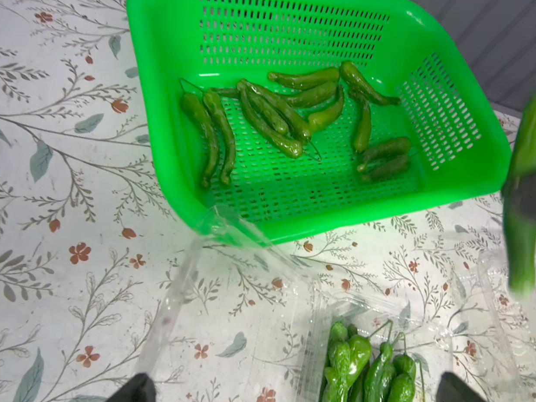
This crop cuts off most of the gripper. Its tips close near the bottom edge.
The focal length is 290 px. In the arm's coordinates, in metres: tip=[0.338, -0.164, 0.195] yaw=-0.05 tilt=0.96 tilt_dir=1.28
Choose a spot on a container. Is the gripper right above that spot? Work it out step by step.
Container: pixel (345, 299)
Going straight down, the gripper lands at: (223, 378)
Offset right in the picture ≈ 0.120 m
Offset up in the picture ≈ 0.069 m
Picture right, in the arm's axes = (cos(yaw), sin(yaw)) = (cos(-0.05), sin(-0.05)) = (0.999, -0.050)
Picture up, in the arm's axes = (-sin(yaw), cos(yaw)) = (0.050, 0.999)
Move = offset right × picture right + offset up × picture up = 0.120 × (0.999, -0.050) + 0.069 × (0.050, 0.999) = (0.123, 0.063) m
Target = tip + move = (0.338, -0.164) + (0.123, 0.063) = (0.461, -0.101) m
Distance to move = √(0.123² + 0.063²) = 0.138 m
Lined up (within 0.02 m)? 0.138 ≥ 0.02, so no
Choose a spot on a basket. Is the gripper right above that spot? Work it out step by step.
Basket: pixel (147, 74)
Going straight down, the gripper lands at: (223, 378)
Offset right in the picture ≈ -0.087 m
Offset up in the picture ≈ 0.188 m
Picture right, in the arm's axes = (cos(yaw), sin(yaw)) = (cos(-0.05), sin(-0.05)) = (0.999, -0.050)
Picture up, in the arm's axes = (-sin(yaw), cos(yaw)) = (0.050, 0.999)
Move = offset right × picture right + offset up × picture up = -0.087 × (0.999, -0.050) + 0.188 × (0.050, 0.999) = (-0.078, 0.192) m
Target = tip + move = (0.338, -0.164) + (-0.078, 0.192) = (0.260, 0.028) m
Distance to move = √((-0.078)² + 0.192²) = 0.207 m
Lined up (within 0.02 m)? 0.207 ≥ 0.02, so no
